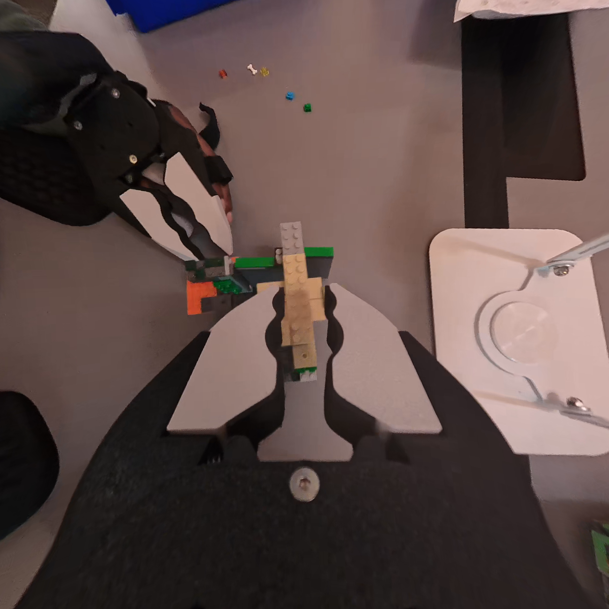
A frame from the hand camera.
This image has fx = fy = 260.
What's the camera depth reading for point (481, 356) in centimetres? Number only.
25.7
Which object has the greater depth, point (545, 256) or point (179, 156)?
point (545, 256)
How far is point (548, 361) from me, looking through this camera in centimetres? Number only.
25.0
